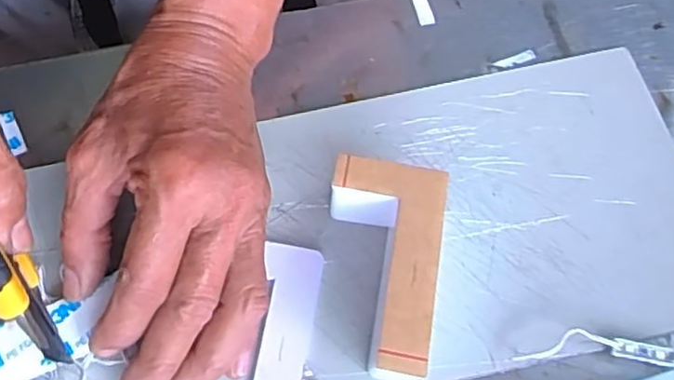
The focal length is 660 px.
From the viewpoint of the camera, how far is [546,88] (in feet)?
1.126

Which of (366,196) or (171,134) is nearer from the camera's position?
(171,134)

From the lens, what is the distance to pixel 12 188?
9.98 inches

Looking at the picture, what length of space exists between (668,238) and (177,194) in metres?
0.226

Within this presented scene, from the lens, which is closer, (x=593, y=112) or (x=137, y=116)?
(x=137, y=116)

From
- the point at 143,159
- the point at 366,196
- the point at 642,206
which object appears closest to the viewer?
the point at 143,159

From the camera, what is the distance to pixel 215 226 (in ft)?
0.839

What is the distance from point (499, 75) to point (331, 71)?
86mm

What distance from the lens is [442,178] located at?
0.903ft

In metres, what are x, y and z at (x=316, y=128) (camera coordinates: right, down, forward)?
(-0.010, -0.031, 0.328)

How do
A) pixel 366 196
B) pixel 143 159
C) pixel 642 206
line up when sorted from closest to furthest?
pixel 143 159 < pixel 366 196 < pixel 642 206

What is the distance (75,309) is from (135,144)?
0.087 m

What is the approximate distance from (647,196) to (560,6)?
0.360 ft

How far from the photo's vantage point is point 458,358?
297 mm

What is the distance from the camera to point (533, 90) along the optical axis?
341mm

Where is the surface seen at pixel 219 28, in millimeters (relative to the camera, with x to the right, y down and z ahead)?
(-52, -71, 284)

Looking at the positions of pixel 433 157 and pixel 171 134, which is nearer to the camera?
pixel 171 134

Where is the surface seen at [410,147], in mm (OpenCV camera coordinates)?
(36, -21, 329)

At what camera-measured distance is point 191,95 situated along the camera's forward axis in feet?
0.868

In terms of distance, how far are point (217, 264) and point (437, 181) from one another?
0.095 m

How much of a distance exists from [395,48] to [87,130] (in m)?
0.166

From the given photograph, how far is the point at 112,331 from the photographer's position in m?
0.264

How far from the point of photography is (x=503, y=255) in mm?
311
